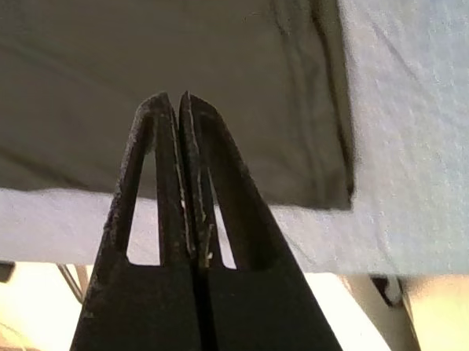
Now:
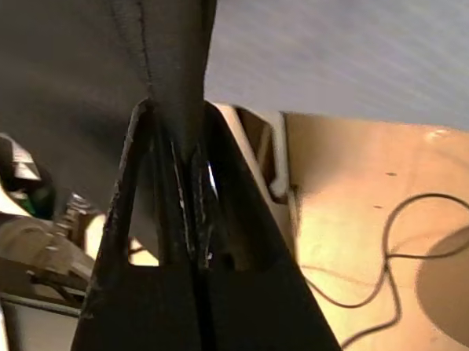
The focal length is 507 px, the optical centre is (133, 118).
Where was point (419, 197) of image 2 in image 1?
out of view
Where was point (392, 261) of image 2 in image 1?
out of view
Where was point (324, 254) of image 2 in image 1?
[444, 346]
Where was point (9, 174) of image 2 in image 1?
hidden
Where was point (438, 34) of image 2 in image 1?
out of view
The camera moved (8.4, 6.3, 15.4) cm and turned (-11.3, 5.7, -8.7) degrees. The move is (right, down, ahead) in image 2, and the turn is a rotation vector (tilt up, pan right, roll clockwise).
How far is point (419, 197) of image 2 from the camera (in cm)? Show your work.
Same point in image 1: out of view, so can't triangulate
Estimated depth ≈ 83.6 cm
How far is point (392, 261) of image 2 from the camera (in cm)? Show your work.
Same point in image 1: out of view, so can't triangulate
Estimated depth ≈ 92.5 cm
